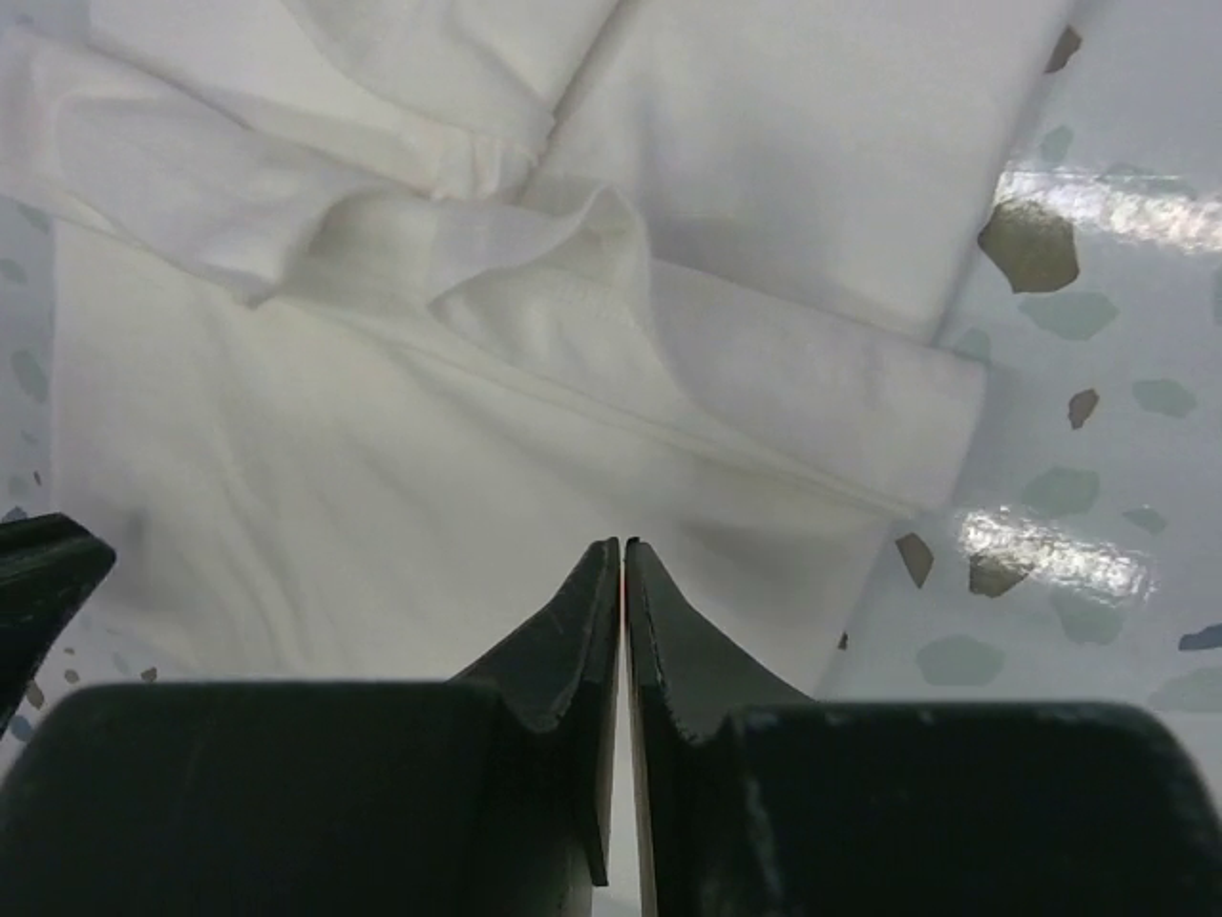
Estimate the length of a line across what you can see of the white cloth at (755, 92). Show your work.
True size ≈ 8.9 cm
Endpoints: (601, 41), (998, 173)
Size in pixels = √((998 − 601)² + (173 − 41)²) = 418 px
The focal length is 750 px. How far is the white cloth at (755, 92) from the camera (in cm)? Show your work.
Depth = focal length × true size / size in pixels = 750 × 8.9 / 418 = 16.0 cm
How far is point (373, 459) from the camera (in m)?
0.20
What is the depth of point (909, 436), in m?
0.15
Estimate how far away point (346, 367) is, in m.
0.20
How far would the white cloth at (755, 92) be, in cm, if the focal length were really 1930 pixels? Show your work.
Depth = focal length × true size / size in pixels = 1930 × 8.9 / 418 = 41.1 cm
